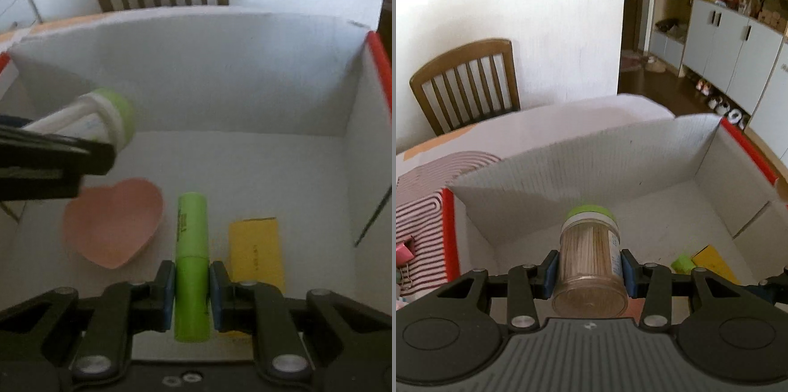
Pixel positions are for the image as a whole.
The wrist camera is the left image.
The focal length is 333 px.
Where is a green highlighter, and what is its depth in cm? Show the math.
Location: (192, 266)
Opposite edges: (175, 267), (208, 267)
Size in the image = 208 - 175 = 33 px
Physical size ≈ 1.3 cm
Distance = focal length × physical size / size in the image = 333 × 1.3 / 33 = 13.1 cm
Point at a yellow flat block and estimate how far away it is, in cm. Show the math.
Location: (256, 244)
Opposite edges: (228, 257), (282, 254)
Size in the image = √((282 - 228)² + (257 - 254)²) = 54 px
Physical size ≈ 3.1 cm
Distance = focal length × physical size / size in the image = 333 × 3.1 / 54 = 19.1 cm
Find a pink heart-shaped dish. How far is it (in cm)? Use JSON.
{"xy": [115, 221], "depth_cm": 21.9}
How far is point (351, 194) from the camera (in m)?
0.219
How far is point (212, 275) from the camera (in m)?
0.123
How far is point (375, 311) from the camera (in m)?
0.074
